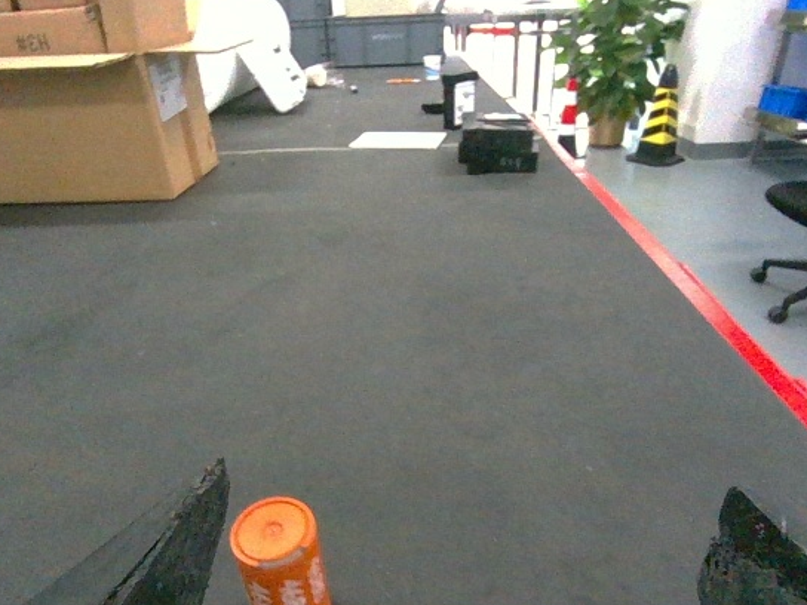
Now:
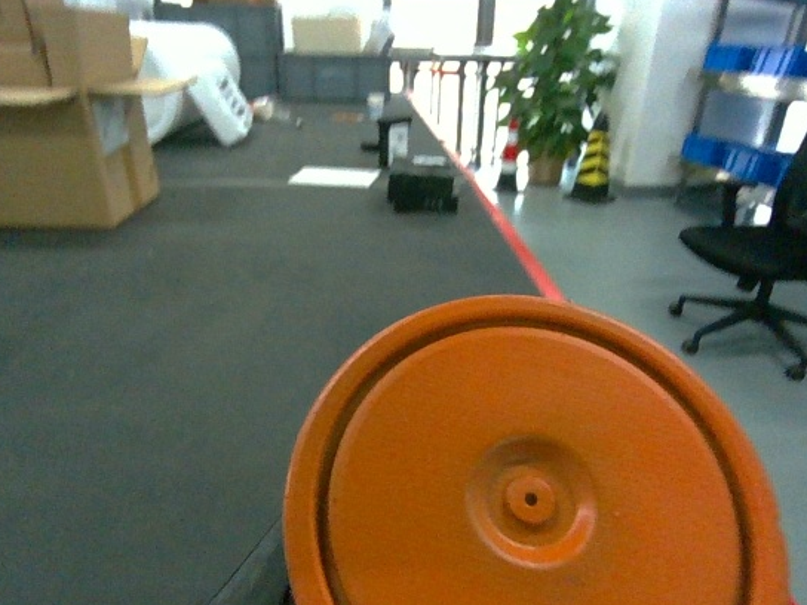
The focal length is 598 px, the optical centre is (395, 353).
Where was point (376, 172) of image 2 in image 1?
[442, 134]
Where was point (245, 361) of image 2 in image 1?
[326, 335]
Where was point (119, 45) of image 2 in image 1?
[174, 3]
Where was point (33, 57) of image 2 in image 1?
[88, 20]
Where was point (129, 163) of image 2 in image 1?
[188, 129]
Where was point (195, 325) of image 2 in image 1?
[267, 298]
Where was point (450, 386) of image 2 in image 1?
moved
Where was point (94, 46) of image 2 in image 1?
[148, 4]
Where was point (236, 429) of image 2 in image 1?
[325, 412]
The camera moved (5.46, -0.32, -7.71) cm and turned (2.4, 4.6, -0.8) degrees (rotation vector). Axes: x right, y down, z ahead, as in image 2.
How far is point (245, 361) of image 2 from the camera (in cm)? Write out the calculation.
Match in image 1: (326, 335)
Lens distortion: small
With the camera's turn undone = (326, 335) rotated by (-2.4, -4.6, 0.8) degrees = (277, 359)
Disparity in x = 277 − 245 = 32 px
Pixels from centre = 277 − 395 = -118 px
Depth = (focal length × move right − pixels from centre × move ahead) / disparity = (598 × 5.46 − (-118) × (-7.71)) / 32 = (3265.08 − 909.78) / 32 = 2355.3 / 32 = 73.6 cm
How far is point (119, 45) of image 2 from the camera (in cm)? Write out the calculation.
Match in image 1: (174, 3)
Lens distortion: small
With the camera's turn undone = (174, 3) rotated by (-2.4, -4.6, 0.8) degrees = (129, 22)
Disparity in y = 22 − 45 = -23 px
Pixels from centre = 22 − 353 = -331 px
Depth = (focal length × move down − pixels from centre × move ahead) / disparity = (598 × (-0.32) − (-331) × (-7.71)) / (-23) = (-191.36 − 2552.01) / (-23) = -2743.37 / (-23) = 119.3 cm
